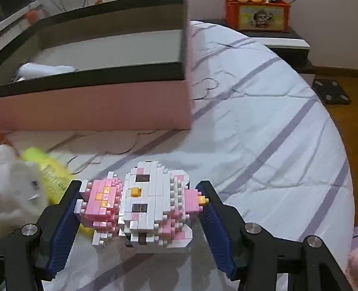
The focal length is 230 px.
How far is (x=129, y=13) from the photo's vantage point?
1.015 feet

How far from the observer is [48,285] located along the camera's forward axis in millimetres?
102

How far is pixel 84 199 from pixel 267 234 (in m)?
0.082

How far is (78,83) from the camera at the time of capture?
5.99 inches

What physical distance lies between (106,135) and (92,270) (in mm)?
111

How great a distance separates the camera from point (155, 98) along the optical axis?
16.0 cm

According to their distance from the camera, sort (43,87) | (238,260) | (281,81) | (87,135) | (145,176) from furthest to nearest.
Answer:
(281,81), (87,135), (43,87), (145,176), (238,260)

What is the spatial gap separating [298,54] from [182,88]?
1.072 meters

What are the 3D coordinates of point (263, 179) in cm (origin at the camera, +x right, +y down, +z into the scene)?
(5.6, 2.3, 14.3)

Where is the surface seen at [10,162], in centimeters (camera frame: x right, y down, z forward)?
(-10.3, 1.3, 11.2)

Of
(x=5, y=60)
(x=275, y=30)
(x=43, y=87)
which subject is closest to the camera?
(x=43, y=87)

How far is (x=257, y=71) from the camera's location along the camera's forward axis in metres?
0.225

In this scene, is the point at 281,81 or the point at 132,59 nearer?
the point at 281,81

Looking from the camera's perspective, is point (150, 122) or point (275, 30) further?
point (275, 30)

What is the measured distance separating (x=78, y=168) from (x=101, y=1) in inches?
49.47

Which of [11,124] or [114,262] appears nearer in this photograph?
[114,262]

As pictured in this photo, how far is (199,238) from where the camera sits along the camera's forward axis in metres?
0.121

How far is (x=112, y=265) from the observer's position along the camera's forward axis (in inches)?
4.41

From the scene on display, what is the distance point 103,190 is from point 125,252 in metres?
0.044

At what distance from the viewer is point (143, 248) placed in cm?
9.3

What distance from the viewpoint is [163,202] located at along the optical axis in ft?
0.307

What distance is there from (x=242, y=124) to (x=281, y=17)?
110.4 cm

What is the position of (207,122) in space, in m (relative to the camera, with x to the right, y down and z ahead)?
(0.023, -0.019, 0.183)
